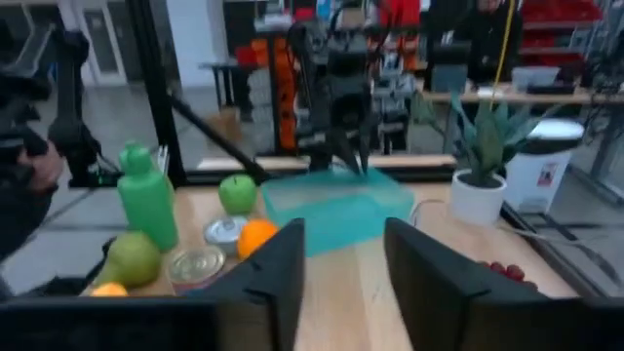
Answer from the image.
<question>Where along the depth axis is pixel [546, 20], counting from the camera? In cm, please. Digits only.</question>
<answer>373</answer>
<question>please estimate depth for pixel [25, 254]
In cm, please. Digits only.</question>
<answer>195</answer>
<question>Give me the range from the camera to pixel [233, 72]. In cm, please. Digits only.</question>
<answer>357</answer>
<question>Work out how far pixel [369, 136] is from the camera's viewpoint. In cm, please. Digits only.</question>
<answer>48</answer>
